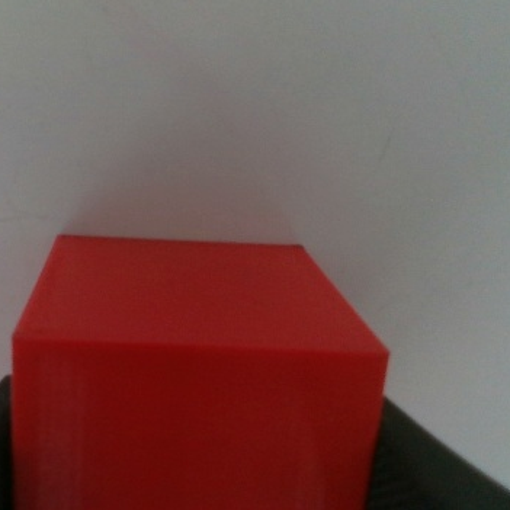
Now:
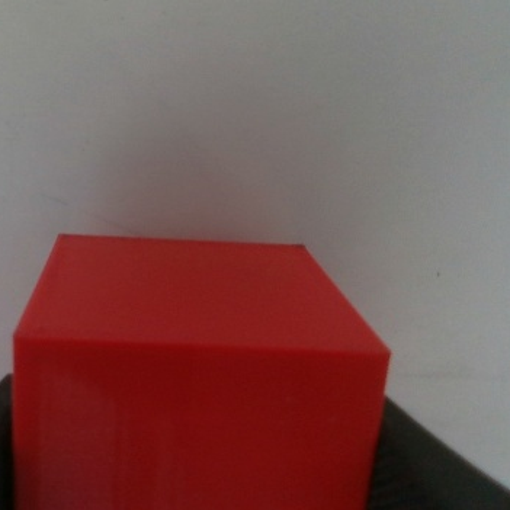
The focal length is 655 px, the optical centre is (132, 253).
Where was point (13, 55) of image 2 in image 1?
out of view
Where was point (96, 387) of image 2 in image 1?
moved
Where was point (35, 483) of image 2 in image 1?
on the gripper
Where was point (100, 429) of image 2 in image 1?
moved
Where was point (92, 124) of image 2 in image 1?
out of view
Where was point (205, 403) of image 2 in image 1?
moved
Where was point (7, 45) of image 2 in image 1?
out of view
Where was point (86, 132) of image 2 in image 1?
out of view
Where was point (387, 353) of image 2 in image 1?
on the gripper
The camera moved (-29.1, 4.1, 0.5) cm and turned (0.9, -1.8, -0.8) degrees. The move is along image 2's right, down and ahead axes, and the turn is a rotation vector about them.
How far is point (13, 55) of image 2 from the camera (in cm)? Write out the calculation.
In image 1: out of view, so can't triangulate
Depth by eye: about 13.2 cm
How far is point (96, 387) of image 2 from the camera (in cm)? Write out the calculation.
In image 1: it moved, so can't triangulate
Depth by eye: about 8.5 cm
